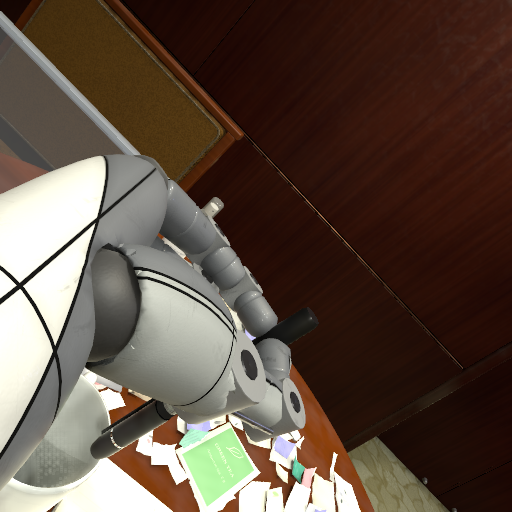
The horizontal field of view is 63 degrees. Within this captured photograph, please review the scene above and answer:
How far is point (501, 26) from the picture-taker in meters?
1.147

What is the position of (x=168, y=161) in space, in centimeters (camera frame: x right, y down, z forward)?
(-20.4, -22.0, 96.7)

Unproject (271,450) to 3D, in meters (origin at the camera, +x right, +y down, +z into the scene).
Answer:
(0.019, 0.240, 0.512)

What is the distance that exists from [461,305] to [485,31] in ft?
2.738

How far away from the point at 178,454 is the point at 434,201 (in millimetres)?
1180

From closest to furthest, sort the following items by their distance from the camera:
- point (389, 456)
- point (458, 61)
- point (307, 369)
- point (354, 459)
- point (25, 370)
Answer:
point (25, 370) < point (458, 61) < point (307, 369) < point (354, 459) < point (389, 456)

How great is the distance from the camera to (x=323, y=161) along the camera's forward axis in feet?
4.460

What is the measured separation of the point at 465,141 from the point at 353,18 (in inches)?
19.45

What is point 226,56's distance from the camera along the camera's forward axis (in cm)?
132.3

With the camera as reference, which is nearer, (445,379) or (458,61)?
(458,61)

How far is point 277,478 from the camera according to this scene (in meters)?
0.492

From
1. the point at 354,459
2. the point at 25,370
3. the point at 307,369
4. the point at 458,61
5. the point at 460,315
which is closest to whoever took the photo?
the point at 25,370

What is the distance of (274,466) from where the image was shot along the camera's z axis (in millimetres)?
501

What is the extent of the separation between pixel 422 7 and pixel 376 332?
40.59 inches

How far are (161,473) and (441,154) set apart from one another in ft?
4.014

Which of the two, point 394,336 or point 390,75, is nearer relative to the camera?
point 390,75

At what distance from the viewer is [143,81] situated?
0.929 meters

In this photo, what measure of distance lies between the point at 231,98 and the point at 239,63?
0.354 feet

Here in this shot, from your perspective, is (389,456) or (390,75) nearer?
(390,75)

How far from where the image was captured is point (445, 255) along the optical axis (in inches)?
53.88

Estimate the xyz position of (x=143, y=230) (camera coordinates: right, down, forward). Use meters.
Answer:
(-0.029, -0.007, 0.107)

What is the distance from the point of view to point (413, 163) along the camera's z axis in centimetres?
130.3

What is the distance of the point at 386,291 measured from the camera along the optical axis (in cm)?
144.3
